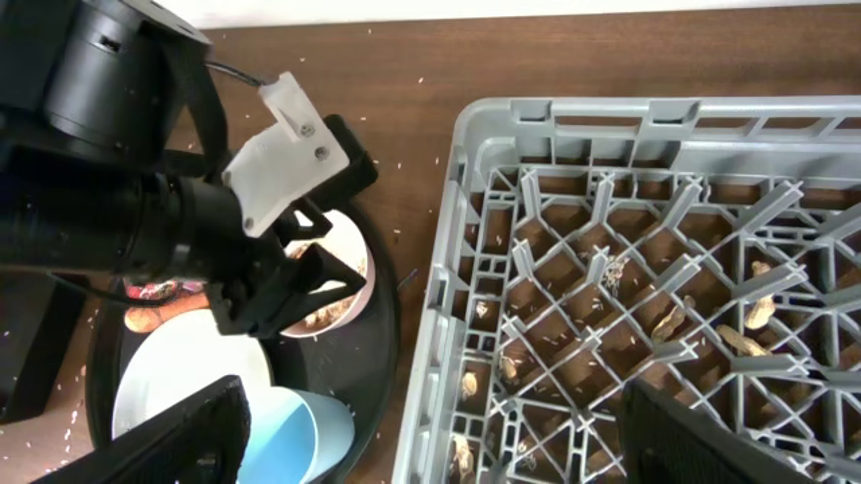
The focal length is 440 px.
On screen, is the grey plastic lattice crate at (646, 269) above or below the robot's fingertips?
Above
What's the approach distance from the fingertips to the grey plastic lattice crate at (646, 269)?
9.2 inches
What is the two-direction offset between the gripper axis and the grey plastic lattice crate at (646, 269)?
Right by 6.8 inches / down by 3.6 inches
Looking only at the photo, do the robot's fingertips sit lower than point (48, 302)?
Yes
